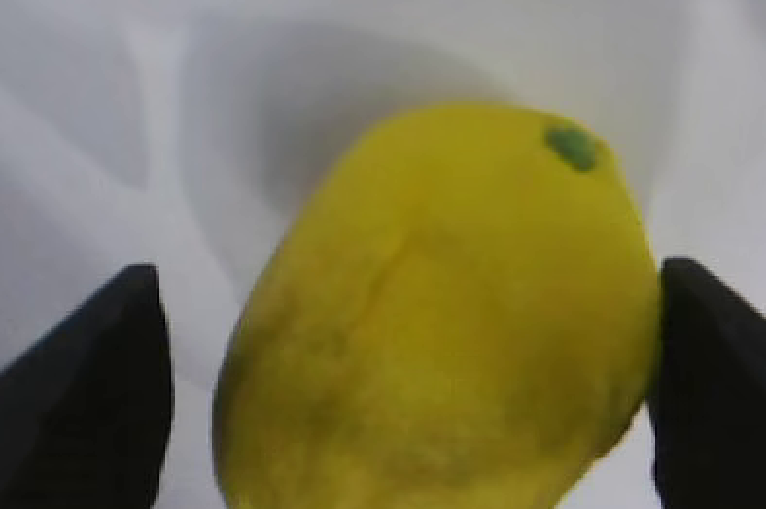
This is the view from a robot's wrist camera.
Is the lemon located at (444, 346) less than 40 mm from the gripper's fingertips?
yep
